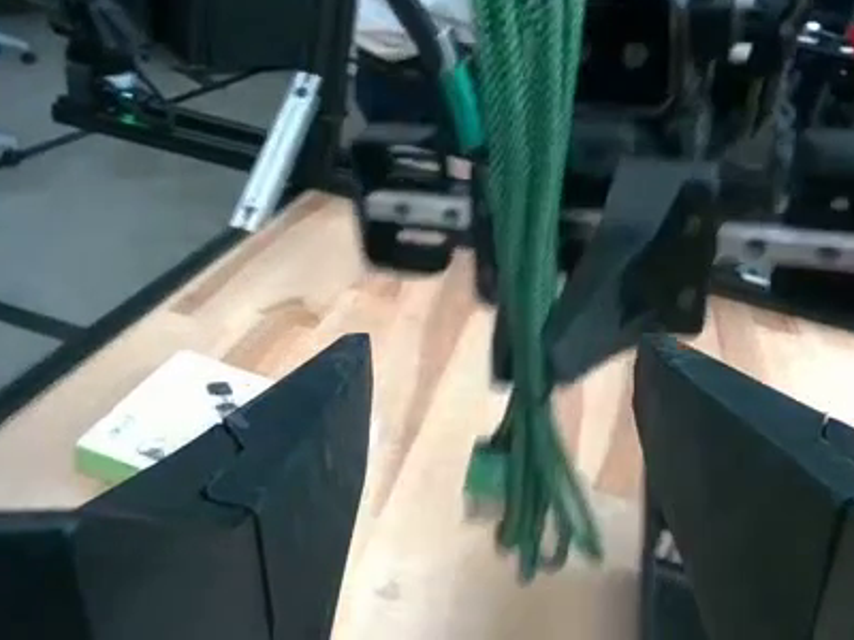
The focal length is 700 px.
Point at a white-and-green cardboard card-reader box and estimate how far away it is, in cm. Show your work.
Location: (195, 391)
Edge pixels: (86, 472), (229, 364)
Size in the image = √((229 − 86)² + (472 − 364)²) = 179 px
Actual size ≈ 8.6 cm
Depth = focal length × actual size / size in the image = 700 × 8.6 / 179 = 33.6 cm
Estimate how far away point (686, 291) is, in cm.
21.2
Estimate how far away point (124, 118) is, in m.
0.692
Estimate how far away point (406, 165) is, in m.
0.256
